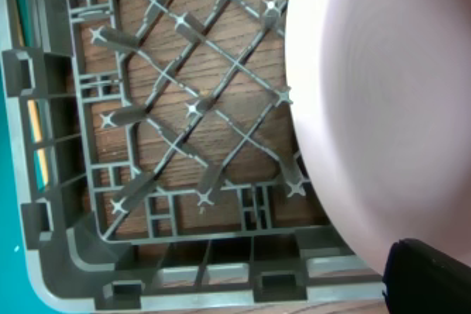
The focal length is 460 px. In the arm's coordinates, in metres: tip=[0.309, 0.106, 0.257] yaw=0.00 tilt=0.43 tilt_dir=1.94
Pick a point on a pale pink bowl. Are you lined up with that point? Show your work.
Pale pink bowl: at (415, 52)
Where the gripper would land: (228, 132)
Error right in the picture: about 0.093 m
Error up in the picture: about 0.052 m
Picture right, in the arm's axes = (cos(yaw), sin(yaw)) = (cos(0.00), sin(0.00)) = (1.000, 0.000)
Picture up, in the arm's axes = (-sin(yaw), cos(yaw)) = (0.000, 1.000)
Move = error right * picture right + error up * picture up = 0.093 * (1.000, 0.000) + 0.052 * (0.000, 1.000) = (0.093, 0.052) m
New position = tip + move = (0.309, 0.106) + (0.093, 0.052) = (0.402, 0.158) m
Distance to move = sqrt(0.093^2 + 0.052^2) = 0.107 m
Lined up (within 0.02 m)? 0.107 >= 0.02, so no
